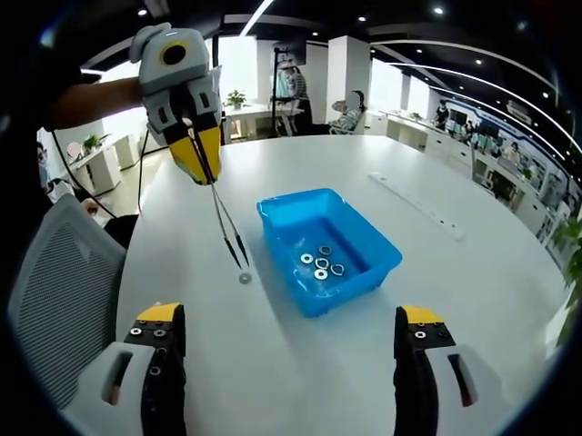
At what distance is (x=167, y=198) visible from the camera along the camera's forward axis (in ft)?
1.229

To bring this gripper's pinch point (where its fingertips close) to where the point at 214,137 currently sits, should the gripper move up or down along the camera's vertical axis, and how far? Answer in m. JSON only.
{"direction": "up", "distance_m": 0.135}

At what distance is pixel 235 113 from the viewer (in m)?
2.001

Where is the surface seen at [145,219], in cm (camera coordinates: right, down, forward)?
(-30.2, -0.5, 31.1)

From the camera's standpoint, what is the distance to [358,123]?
1.947 metres

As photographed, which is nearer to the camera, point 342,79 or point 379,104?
point 342,79

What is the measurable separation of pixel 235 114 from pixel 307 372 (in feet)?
7.670

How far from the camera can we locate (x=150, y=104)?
0.126 meters

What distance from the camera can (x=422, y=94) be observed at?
3.741 m

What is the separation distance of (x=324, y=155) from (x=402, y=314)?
56.8 centimetres

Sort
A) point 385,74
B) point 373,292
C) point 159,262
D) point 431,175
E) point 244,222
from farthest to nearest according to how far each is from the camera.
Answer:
1. point 385,74
2. point 431,175
3. point 244,222
4. point 159,262
5. point 373,292

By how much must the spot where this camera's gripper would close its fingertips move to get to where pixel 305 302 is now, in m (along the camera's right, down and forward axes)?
(0.008, 0.012, 0.040)

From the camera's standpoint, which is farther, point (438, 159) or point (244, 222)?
point (438, 159)

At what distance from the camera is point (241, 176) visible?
450mm

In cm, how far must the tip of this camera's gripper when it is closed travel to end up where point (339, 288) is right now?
4.9

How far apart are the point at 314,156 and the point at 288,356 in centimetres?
54.6

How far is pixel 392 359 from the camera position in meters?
0.138

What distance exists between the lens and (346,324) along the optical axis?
0.176 m

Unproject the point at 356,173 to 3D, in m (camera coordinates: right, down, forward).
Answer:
(0.170, -0.128, 0.482)

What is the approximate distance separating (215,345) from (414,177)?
0.633 metres

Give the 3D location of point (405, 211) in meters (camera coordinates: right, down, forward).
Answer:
(0.235, -0.023, 0.350)

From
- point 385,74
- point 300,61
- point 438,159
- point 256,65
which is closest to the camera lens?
point 300,61

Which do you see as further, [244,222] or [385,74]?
[385,74]

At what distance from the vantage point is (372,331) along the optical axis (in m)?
0.167

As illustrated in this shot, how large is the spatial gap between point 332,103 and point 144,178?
3978mm

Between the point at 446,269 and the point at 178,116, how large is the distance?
1.316 ft

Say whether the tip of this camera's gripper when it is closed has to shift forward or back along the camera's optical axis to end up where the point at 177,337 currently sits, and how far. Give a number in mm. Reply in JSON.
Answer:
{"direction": "back", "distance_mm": 54}
